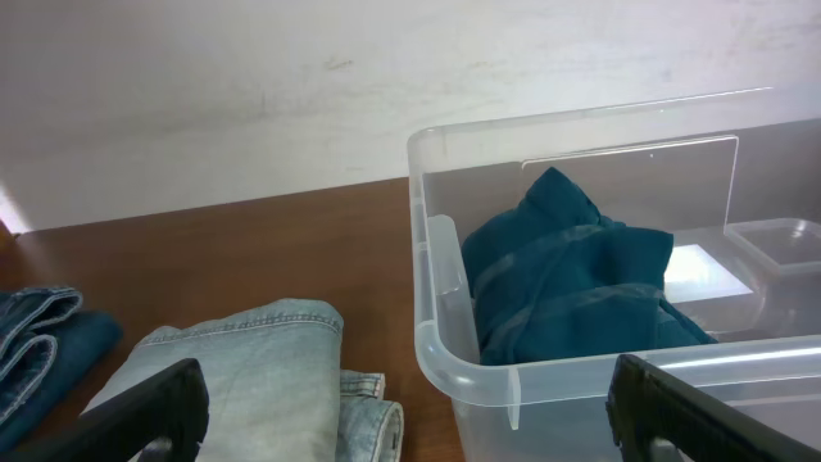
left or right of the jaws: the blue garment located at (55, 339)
left

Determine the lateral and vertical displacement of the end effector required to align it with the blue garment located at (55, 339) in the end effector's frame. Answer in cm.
left 25.9 centimetres, down 13.0 centimetres

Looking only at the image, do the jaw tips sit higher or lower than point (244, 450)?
higher

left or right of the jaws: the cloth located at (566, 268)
right

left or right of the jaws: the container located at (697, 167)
right

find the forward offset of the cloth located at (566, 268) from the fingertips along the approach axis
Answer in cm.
16.8 centimetres

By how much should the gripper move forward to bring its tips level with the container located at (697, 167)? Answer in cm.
29.3 centimetres

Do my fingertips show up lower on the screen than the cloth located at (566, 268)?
yes

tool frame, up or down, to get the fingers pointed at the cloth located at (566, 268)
down

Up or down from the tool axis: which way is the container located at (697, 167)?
down

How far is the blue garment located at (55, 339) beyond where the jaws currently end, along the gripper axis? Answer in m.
0.164 metres

